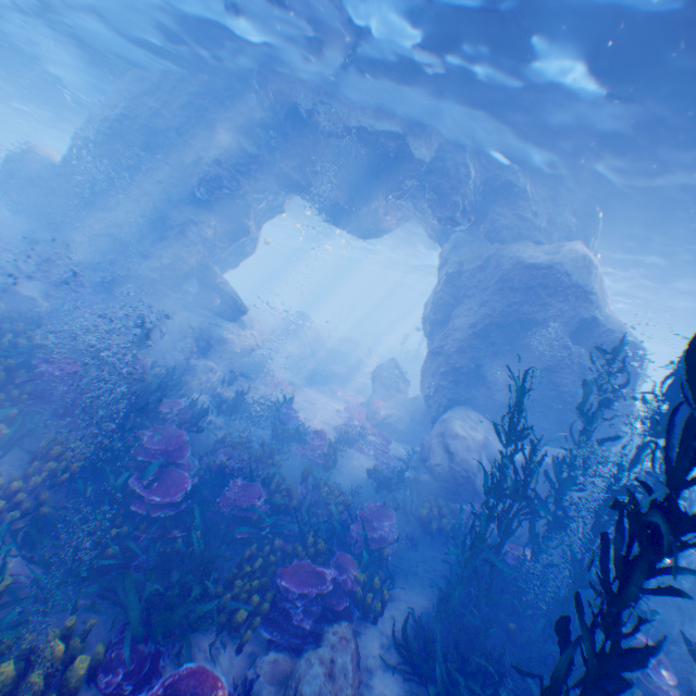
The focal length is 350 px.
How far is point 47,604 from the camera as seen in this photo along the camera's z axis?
5.20 m

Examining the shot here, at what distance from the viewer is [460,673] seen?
5.82 metres

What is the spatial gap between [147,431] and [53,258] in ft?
45.0

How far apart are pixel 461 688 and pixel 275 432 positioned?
30.0ft

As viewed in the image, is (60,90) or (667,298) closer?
(60,90)

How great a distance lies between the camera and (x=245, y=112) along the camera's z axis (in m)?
14.5

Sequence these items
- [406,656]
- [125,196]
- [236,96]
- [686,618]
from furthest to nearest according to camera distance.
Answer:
[125,196] > [236,96] > [686,618] > [406,656]

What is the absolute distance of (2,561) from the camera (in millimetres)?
5359

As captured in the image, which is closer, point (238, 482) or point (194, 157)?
point (238, 482)

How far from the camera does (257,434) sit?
13234 millimetres

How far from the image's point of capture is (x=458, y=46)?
8.84 metres

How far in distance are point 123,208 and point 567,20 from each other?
57.7 feet

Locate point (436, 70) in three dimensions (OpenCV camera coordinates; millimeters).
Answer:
(2515, -7885, 9875)

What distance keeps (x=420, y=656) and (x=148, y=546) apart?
5.38m

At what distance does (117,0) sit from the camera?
11.3 m

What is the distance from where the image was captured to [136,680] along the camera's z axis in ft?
15.5

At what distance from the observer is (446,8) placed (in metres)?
7.92

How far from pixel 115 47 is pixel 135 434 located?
53.4ft

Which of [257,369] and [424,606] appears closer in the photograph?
[424,606]

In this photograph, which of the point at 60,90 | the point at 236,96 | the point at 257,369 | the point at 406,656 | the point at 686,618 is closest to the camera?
the point at 406,656

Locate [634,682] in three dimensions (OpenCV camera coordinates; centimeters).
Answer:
(531, 620, 645)

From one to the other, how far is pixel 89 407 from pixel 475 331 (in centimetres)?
1257

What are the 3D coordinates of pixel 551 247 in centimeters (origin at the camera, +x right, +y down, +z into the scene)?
(754, -372, 1287)
